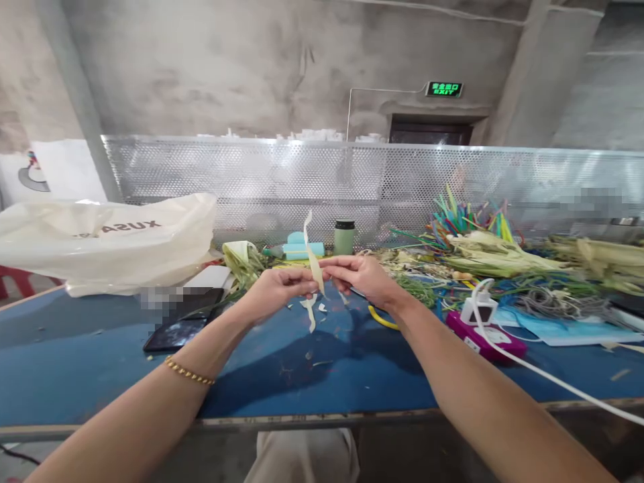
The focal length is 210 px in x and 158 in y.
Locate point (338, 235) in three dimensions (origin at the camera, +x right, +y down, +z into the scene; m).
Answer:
(0.057, -0.024, 0.717)

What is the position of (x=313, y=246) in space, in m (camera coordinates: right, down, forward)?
(-0.030, 0.025, 0.726)

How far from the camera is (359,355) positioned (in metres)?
0.297

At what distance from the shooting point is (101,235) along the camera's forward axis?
1.739ft

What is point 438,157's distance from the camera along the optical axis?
910 mm

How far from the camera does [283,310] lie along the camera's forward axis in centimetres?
42.2

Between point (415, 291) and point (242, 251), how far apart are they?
441mm

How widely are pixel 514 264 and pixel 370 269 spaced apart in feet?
1.617

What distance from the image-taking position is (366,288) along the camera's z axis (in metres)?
0.283

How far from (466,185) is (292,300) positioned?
0.806 m

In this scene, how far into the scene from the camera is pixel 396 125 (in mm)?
2204

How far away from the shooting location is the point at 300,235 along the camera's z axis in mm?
777

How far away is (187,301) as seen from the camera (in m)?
0.402

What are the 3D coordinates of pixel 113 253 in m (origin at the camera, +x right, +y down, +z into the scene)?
(-0.424, 0.034, 0.424)

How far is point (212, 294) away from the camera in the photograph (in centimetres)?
43.3
